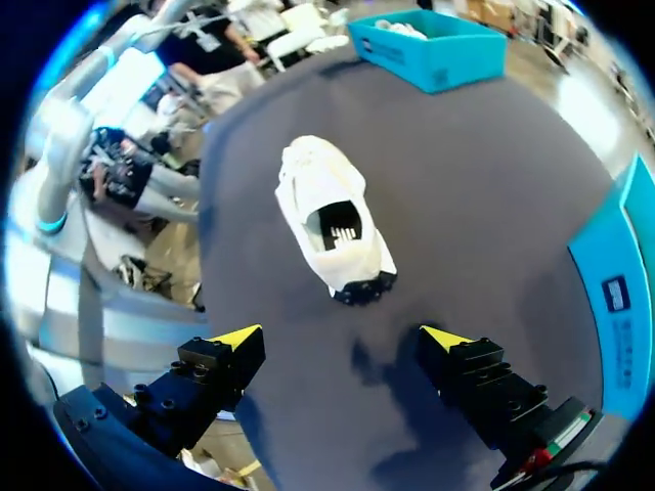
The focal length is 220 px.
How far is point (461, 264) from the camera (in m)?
0.256
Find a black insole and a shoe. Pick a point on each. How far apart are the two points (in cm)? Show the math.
Black insole: pixel (340, 219), depth ≈ 28.5 cm
Shoe: pixel (319, 193), depth ≈ 23.3 cm
Gap in the image plane ≈ 3.1 cm
Depth gap = 28.5 - 23.3 = 5.2 cm
Distance = √(gap in the image plane² + depth gap²) = √(3.1² + 5.2²) = 6.1 cm
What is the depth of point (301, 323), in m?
0.303
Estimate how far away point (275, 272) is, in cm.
34.3
